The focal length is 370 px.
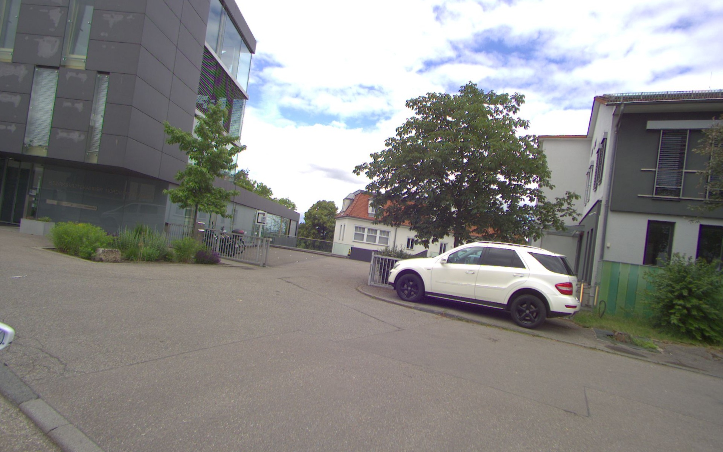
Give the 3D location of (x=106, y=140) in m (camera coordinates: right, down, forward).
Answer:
(-9.13, -3.27, 13.20)

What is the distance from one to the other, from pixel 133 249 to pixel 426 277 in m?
8.53

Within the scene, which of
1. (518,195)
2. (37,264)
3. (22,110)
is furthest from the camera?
(22,110)

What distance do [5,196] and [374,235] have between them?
29.4 metres

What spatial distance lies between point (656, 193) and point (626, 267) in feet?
13.0

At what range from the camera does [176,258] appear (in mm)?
11715

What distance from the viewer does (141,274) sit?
8518 mm

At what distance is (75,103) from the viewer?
13402mm

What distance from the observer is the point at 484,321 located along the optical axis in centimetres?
829

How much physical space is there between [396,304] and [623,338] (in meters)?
5.10

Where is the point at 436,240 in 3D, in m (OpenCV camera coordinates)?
(2.43, 0.13, 12.28)

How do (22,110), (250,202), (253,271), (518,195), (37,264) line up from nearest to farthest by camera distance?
(37,264) < (518,195) < (253,271) < (22,110) < (250,202)

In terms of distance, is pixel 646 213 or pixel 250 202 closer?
pixel 646 213

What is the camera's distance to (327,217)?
70.8m

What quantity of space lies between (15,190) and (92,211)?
4605 mm

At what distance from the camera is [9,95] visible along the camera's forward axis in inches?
538

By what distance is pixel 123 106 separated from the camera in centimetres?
1319

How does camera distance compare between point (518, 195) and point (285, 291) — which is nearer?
point (285, 291)

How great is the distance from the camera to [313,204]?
241 ft

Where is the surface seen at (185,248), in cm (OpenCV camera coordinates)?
(-559, 39, 1171)

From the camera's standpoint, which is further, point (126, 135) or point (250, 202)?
point (250, 202)

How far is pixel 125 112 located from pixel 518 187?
1356cm

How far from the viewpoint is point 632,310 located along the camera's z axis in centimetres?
1143
